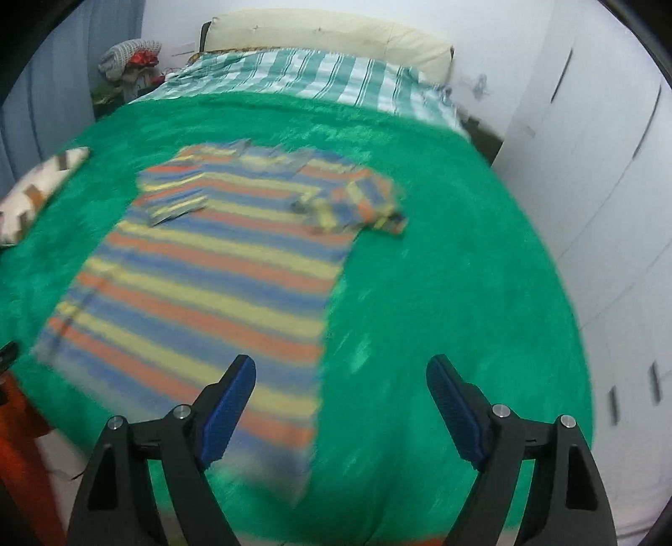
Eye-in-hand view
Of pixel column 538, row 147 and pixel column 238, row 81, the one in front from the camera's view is pixel column 238, row 81.
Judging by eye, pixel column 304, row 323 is 26.9 centimetres from the camera.
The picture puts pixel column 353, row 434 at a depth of 21.6 centimetres.
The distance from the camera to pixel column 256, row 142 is 50.0 centimetres.
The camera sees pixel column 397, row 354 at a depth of 27.0 centimetres.
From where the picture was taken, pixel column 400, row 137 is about 64.4 centimetres away.
